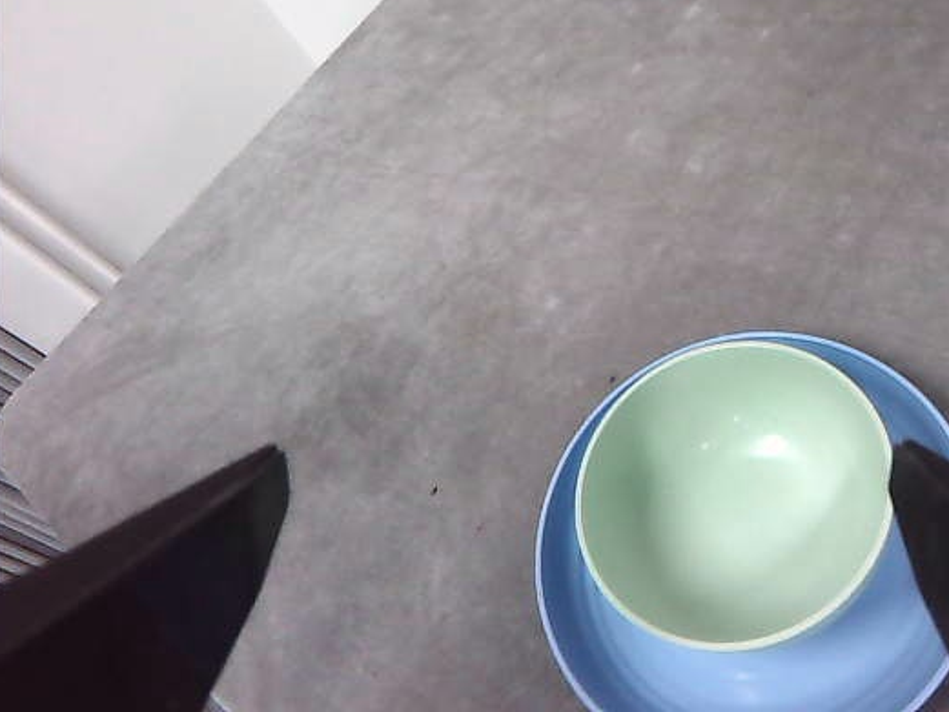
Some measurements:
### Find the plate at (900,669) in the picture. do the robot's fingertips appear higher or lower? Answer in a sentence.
In the picture, the robot's fingertips appear higher than the plate at (900,669).

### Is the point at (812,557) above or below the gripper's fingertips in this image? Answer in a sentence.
The point at (812,557) appears below the gripper's fingertips in the image.

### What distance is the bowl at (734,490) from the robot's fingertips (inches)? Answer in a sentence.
Measured from the fingertips, the bowl at (734,490) is 11.5 inches away.

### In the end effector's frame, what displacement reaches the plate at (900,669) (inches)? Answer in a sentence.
Reaching the plate at (900,669) means the fingers travel 4.8 inches to the right, 7.5 inches down and 5.6 inches forward.

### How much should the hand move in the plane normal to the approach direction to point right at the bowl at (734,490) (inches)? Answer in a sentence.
Move the gripper 2.8 inches to the right and 6.7 inches down.

